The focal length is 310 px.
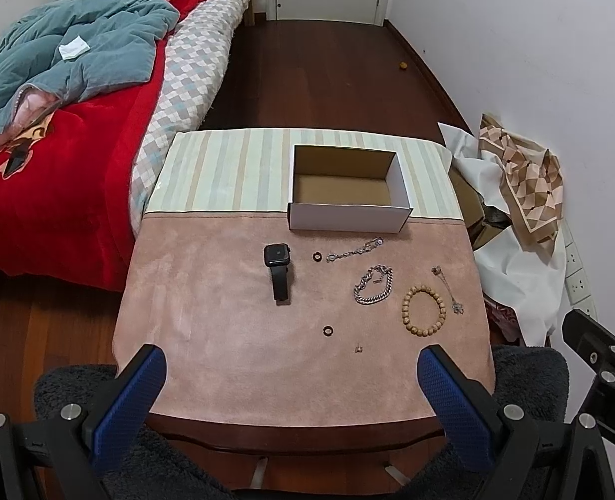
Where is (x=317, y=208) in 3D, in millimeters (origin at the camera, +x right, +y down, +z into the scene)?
(15, -59, 429)

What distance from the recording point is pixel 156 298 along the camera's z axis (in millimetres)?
410

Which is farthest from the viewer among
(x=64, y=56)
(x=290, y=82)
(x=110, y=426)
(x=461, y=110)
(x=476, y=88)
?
(x=290, y=82)

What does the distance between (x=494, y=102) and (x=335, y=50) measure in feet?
3.668

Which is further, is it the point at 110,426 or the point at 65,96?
the point at 65,96

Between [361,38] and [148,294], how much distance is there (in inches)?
87.56

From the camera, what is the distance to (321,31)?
183.6 centimetres

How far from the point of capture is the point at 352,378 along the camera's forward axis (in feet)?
1.247

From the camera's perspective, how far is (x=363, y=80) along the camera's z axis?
4.910 ft

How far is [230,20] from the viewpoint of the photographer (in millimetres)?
972

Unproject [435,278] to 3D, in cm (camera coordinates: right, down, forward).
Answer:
(20.4, 4.4, 45.9)

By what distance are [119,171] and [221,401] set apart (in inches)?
16.48

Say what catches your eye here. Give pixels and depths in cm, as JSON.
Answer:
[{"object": "watch", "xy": [276, 270], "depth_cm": 40.0}, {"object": "empty box", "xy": [403, 191], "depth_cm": 46.3}]

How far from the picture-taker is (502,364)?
0.395 m

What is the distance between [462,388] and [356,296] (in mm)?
354

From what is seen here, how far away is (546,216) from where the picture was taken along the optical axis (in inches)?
27.72

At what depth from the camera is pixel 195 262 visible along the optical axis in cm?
44.4

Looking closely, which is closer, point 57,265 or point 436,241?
point 436,241
